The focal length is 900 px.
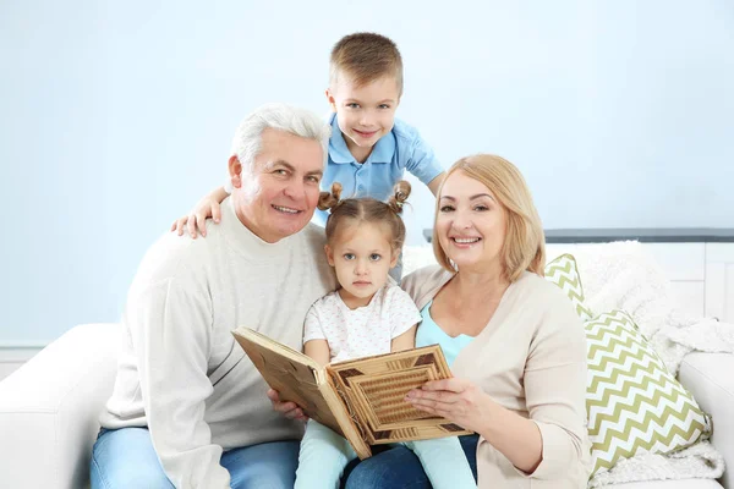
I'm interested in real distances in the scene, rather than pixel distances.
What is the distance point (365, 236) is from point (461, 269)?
0.77 ft

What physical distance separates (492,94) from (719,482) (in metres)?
1.97

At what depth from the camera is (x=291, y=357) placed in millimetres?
1640

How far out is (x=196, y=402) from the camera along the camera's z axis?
74.5 inches

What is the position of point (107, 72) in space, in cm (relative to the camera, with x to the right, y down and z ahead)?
(-109, -72, 378)

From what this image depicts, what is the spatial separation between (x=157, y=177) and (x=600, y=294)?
6.64ft

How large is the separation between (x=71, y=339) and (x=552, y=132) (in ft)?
6.99

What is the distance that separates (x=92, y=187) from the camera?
3814mm

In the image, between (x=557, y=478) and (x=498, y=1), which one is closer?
(x=557, y=478)

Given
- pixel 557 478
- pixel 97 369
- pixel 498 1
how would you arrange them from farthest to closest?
1. pixel 498 1
2. pixel 97 369
3. pixel 557 478

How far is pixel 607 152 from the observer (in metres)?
3.74

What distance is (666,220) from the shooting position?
12.4 feet

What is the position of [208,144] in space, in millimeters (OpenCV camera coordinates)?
(-665, -418, 3781)

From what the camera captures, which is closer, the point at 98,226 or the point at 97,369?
the point at 97,369

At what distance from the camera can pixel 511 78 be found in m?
3.71

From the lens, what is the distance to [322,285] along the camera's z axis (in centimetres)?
214

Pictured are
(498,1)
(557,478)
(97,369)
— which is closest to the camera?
(557,478)

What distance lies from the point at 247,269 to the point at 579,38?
222 centimetres

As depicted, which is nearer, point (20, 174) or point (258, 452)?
point (258, 452)

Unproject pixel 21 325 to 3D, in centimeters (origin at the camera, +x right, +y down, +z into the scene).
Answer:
(-150, 35, 390)

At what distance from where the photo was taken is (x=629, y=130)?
12.2ft

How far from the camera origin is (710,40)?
3.70 meters

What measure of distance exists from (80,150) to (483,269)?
2353 millimetres
